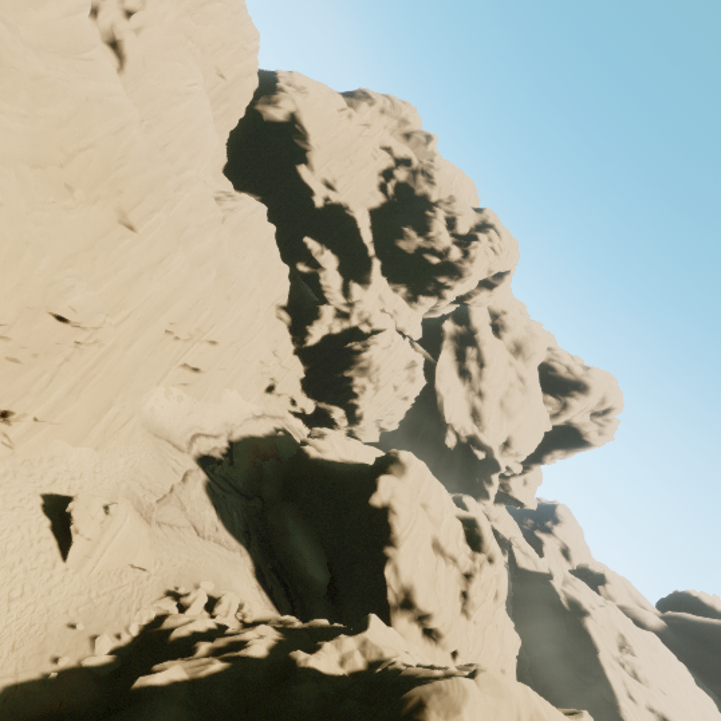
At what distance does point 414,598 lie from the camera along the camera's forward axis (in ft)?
85.0

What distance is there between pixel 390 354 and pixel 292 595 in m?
32.4

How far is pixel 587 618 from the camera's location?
52817mm

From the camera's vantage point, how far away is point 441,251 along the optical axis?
183 feet

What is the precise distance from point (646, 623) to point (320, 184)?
8603cm

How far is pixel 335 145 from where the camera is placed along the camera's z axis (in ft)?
179

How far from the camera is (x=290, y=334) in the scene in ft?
167

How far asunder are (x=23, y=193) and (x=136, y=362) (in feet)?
42.3

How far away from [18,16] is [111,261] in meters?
10.1

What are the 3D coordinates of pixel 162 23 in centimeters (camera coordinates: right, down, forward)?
(-1465, -2495, 3245)

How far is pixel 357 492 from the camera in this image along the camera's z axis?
31880 mm

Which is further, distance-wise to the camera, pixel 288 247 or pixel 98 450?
pixel 288 247

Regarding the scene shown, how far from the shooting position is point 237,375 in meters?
41.5

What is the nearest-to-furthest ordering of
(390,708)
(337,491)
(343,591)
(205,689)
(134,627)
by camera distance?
(390,708), (205,689), (134,627), (343,591), (337,491)

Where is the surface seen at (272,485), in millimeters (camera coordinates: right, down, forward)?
(-6968, 9989, 33777)

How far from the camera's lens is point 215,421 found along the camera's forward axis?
36.7 m

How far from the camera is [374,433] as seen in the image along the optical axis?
206 feet

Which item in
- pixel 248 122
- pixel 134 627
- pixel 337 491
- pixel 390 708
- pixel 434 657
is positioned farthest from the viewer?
pixel 248 122

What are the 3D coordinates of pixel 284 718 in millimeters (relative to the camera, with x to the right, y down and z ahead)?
(-2134, 10130, 11807)

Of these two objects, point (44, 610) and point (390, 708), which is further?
point (44, 610)

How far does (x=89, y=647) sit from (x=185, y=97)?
3580 cm

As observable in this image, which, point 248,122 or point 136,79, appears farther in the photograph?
point 248,122

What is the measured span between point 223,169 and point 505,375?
5476cm
